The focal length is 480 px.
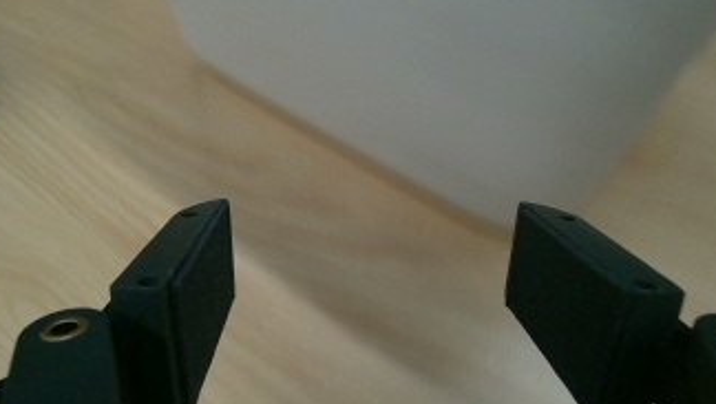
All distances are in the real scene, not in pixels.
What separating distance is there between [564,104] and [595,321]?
0.309ft

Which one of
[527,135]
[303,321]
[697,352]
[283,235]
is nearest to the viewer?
[697,352]

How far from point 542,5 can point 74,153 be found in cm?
24.7

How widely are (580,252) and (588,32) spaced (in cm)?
7.6

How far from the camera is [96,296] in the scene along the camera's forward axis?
0.701 feet

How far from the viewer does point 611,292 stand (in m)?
0.075

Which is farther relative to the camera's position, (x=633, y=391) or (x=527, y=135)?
(x=527, y=135)

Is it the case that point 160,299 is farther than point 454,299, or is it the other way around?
point 454,299

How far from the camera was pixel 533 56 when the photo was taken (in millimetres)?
147

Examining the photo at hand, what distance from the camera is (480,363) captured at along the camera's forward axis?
19.5cm

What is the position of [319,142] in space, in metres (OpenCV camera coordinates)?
(-0.021, -0.032, 0.262)

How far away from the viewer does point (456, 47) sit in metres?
0.161

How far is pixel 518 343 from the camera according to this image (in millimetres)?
200

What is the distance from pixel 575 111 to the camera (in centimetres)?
15.4

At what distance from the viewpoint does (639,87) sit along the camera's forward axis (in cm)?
13.7

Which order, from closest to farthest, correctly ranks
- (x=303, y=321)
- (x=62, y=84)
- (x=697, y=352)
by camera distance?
1. (x=697, y=352)
2. (x=303, y=321)
3. (x=62, y=84)

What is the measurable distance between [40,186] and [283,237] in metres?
0.139

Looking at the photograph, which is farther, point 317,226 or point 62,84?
point 62,84

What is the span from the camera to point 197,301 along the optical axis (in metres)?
0.079

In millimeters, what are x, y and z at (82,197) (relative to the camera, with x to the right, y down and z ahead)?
(-145, -2, 245)

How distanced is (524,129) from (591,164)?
25 mm

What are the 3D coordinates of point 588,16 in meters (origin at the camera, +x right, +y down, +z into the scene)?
(0.060, -0.048, 0.129)

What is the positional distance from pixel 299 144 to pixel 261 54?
51mm
